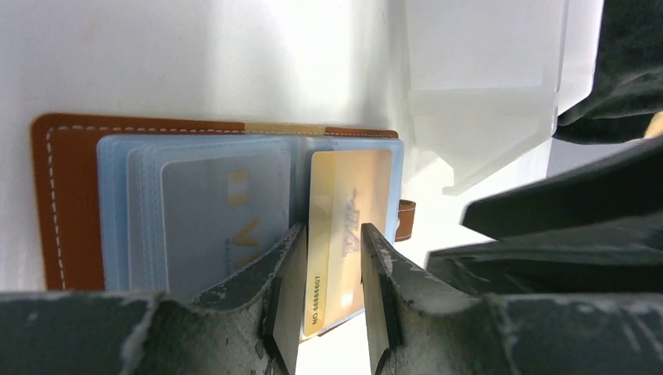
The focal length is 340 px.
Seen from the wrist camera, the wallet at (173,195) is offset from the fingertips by 4 cm to the left.
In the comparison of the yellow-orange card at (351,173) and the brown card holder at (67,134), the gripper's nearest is the yellow-orange card.
